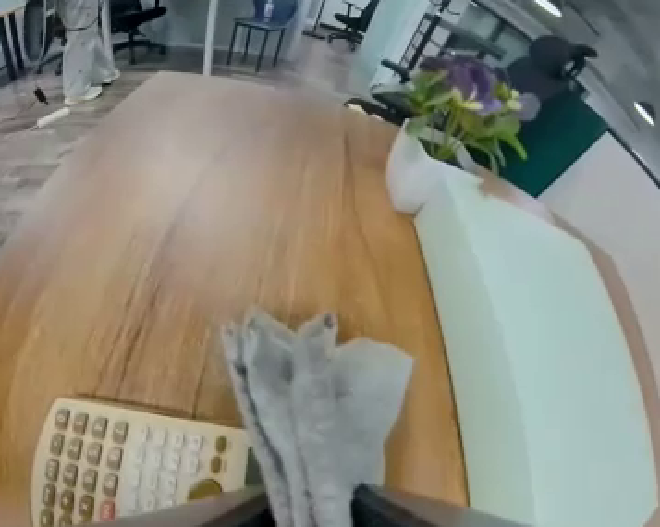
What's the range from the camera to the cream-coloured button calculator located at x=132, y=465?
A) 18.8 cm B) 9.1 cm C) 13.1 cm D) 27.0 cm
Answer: B)
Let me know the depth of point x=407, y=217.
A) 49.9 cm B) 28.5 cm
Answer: B)
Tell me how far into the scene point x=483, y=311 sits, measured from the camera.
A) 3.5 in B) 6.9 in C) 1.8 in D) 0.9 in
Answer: B)
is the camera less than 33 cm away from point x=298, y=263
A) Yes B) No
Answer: A)
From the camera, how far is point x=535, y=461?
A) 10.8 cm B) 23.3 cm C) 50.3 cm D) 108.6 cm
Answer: A)
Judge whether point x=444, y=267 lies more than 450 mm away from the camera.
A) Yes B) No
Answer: B)
